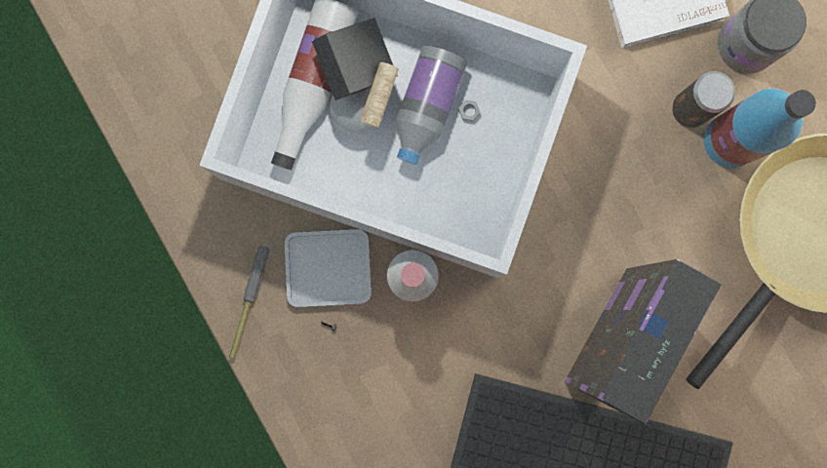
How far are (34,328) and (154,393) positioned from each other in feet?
0.91

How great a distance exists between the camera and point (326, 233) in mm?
1615

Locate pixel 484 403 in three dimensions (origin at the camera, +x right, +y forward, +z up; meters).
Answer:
(0.095, 1.597, -0.227)

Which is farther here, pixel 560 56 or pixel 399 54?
pixel 399 54

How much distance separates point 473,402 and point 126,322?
1052 mm

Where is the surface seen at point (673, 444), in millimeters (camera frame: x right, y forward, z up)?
(348, 1594, -281)

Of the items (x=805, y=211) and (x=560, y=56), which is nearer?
(x=560, y=56)

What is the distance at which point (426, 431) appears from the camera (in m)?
1.61

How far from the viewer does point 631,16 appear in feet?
5.31

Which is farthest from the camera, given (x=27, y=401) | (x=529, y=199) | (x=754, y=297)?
(x=27, y=401)

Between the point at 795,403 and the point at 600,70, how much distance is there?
524mm

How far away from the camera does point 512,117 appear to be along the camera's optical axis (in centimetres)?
163.5

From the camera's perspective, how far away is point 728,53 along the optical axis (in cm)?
160.1

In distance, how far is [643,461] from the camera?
1.59 metres

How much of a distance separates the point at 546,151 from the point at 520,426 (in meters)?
0.38

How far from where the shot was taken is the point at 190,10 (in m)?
1.65

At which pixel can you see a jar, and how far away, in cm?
(761, 34), 150.9 cm

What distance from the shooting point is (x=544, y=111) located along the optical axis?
163.6 cm
